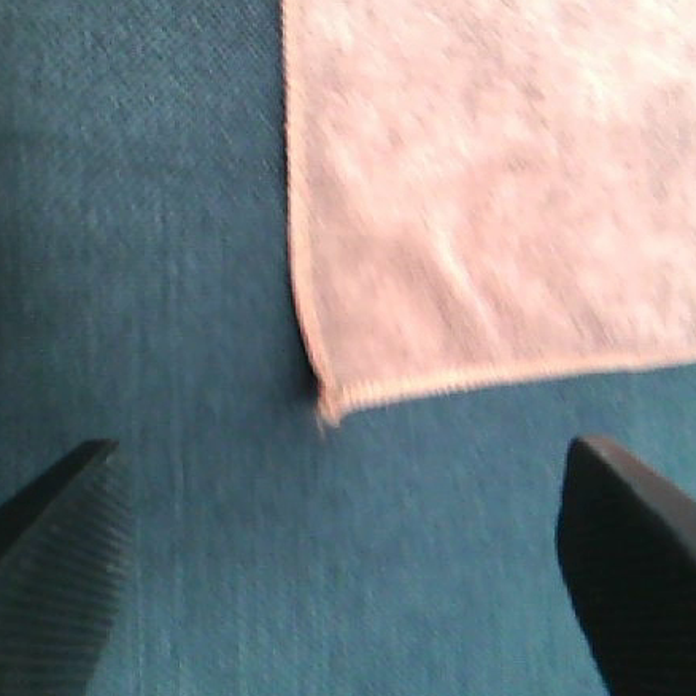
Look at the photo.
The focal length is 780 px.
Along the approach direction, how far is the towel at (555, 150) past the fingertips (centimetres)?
15.8 centimetres.
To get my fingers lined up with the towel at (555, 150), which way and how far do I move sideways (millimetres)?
72 millimetres to the right.
